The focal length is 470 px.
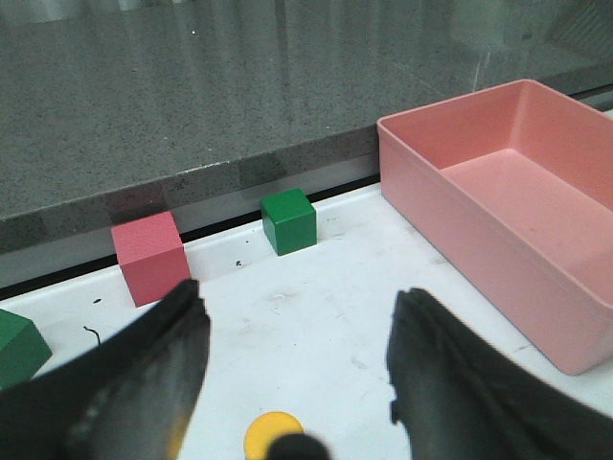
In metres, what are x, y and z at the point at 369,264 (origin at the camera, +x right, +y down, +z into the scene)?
(0.067, 0.060, 0.505)

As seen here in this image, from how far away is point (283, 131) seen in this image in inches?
21.68

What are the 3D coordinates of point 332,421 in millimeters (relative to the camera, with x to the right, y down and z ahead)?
(20, 169, 375)

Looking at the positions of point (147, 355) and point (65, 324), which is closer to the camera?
point (147, 355)

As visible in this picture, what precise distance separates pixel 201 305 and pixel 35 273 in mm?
467

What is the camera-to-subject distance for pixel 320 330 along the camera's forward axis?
0.443m

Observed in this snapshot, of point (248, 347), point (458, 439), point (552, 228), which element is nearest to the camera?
point (458, 439)

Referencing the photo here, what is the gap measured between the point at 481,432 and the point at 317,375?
0.351m

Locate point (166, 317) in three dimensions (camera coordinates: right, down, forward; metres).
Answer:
(-0.028, 0.022, 0.095)

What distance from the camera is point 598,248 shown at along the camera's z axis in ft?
1.679

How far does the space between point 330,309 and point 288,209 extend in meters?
0.117

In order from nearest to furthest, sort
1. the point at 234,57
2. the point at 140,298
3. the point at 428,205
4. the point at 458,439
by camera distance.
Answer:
the point at 458,439
the point at 140,298
the point at 428,205
the point at 234,57

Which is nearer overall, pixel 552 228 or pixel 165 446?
pixel 165 446

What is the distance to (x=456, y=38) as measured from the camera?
2.566 feet

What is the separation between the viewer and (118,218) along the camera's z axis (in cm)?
48.9

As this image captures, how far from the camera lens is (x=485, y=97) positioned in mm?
594

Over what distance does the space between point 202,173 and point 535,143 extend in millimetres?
445

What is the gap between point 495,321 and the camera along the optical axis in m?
0.440

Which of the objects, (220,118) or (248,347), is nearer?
(248,347)

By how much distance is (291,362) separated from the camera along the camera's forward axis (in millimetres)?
418

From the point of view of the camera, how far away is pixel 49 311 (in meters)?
0.471

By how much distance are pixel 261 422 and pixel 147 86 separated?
51.4 centimetres

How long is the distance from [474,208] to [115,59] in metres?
0.603
